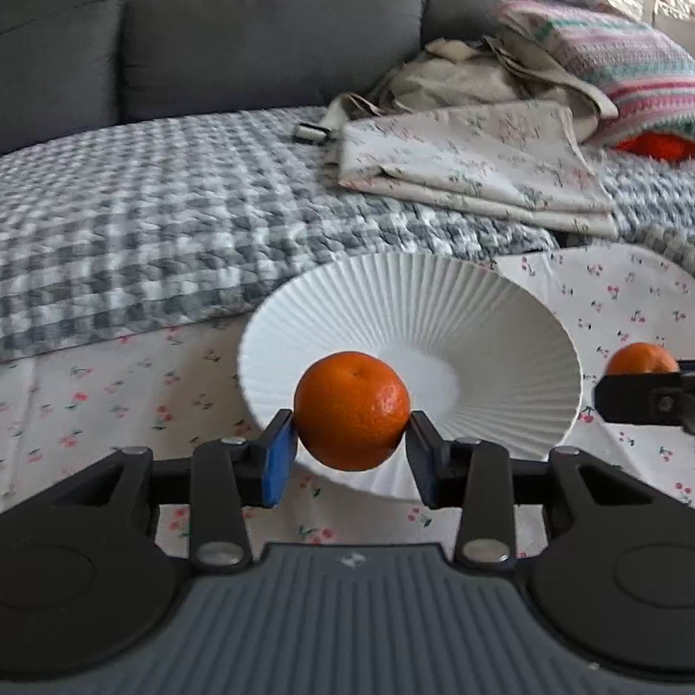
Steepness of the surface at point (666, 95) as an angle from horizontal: 37 deg
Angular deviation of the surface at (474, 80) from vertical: 72 deg
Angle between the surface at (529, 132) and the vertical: 44 deg
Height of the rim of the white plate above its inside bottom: 3.7 cm
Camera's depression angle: 45 deg
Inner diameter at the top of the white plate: 20.1 cm
